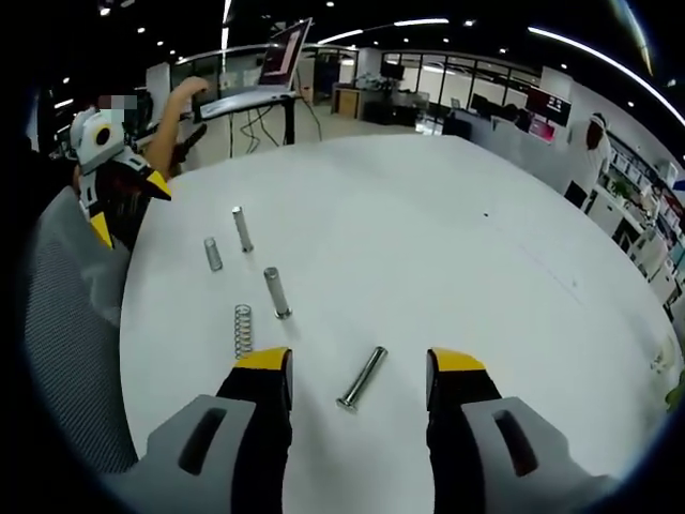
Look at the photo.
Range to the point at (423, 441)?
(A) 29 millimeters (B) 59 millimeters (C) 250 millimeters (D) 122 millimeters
D
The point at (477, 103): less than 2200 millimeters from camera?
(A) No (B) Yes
A
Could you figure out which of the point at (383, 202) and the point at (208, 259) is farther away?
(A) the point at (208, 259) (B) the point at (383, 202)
B
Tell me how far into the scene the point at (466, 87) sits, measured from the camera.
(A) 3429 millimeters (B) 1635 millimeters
A
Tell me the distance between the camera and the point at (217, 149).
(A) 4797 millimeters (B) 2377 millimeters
B
